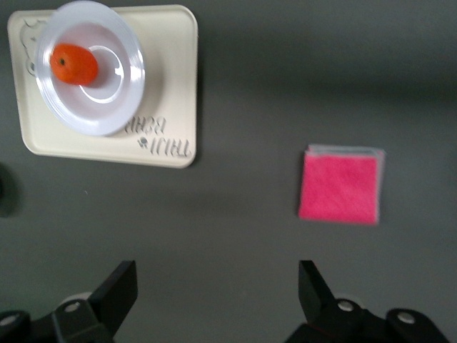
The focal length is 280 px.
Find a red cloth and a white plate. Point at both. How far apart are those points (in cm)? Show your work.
Red cloth: pixel (340, 185), depth: about 43.7 cm
White plate: pixel (97, 108), depth: about 52.6 cm
Difference across the image: about 45.1 cm
Depth difference = 52.6 - 43.7 = 8.9 cm
Straight-line distance = sqrt(difference across the image^2 + depth difference^2) = sqrt(45.1^2 + 8.9^2) = 46.0 cm
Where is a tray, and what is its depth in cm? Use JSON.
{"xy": [159, 137], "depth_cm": 50.8}
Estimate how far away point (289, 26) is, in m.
0.427
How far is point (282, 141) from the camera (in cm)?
46.2
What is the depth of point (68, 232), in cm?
60.3
